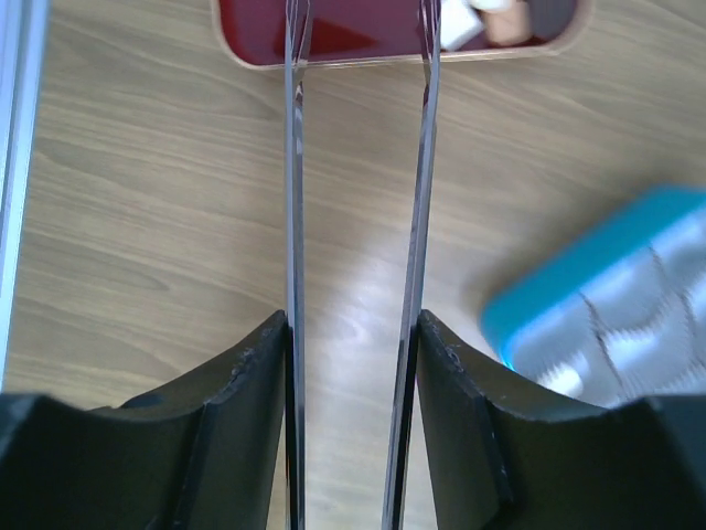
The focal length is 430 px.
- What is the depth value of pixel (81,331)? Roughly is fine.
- 34 centimetres
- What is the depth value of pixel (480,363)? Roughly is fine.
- 10 centimetres
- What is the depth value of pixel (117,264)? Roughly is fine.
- 33 centimetres
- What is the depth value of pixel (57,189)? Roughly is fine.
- 32 centimetres
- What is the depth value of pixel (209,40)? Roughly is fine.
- 30 centimetres
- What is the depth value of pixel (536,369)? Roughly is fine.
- 33 centimetres
